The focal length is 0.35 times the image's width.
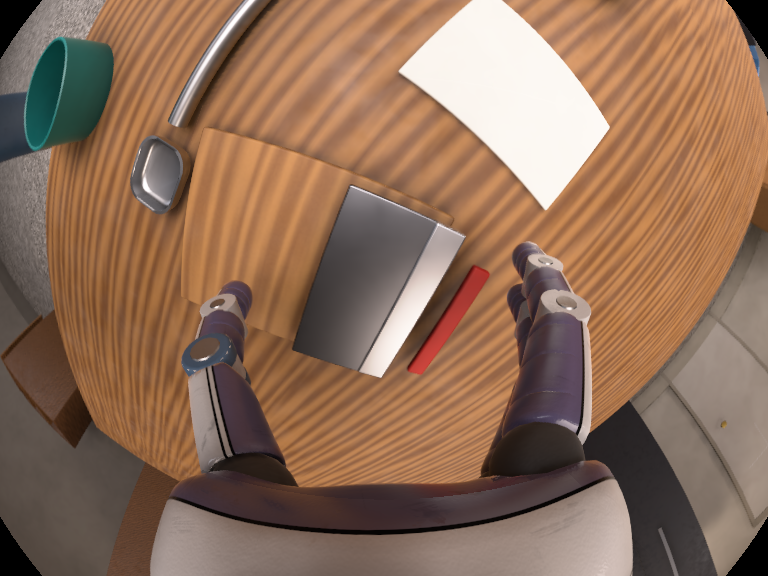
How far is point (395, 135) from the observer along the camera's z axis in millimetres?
146

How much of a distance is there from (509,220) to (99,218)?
36.5 cm

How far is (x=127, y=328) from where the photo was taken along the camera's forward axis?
0.210 m

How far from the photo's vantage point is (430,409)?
0.273m

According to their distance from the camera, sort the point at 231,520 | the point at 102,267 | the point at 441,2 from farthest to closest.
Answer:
the point at 102,267 > the point at 441,2 > the point at 231,520

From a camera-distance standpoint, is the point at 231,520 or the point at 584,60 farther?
the point at 584,60

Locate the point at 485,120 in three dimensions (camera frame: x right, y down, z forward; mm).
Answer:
(64, -105, 139)

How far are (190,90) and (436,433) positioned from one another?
0.409 metres

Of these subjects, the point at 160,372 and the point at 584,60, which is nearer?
the point at 584,60

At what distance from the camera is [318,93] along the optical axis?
131 mm

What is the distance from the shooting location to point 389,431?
29.2 cm

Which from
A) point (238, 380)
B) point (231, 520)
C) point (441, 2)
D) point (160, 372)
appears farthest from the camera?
point (160, 372)

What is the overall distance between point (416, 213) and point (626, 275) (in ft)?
0.798

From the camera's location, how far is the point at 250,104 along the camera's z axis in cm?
12.9

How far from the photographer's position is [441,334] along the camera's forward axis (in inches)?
7.48

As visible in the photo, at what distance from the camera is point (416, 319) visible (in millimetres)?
183

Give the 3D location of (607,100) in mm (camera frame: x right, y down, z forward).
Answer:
(178, -149, 123)

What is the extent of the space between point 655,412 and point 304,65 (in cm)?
371.8

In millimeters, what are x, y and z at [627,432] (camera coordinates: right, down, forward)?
(1979, 1175, 1317)

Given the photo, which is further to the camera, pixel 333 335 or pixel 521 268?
pixel 333 335

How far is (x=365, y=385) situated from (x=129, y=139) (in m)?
0.310

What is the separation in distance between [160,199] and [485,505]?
0.243 meters

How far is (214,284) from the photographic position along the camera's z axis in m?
0.181
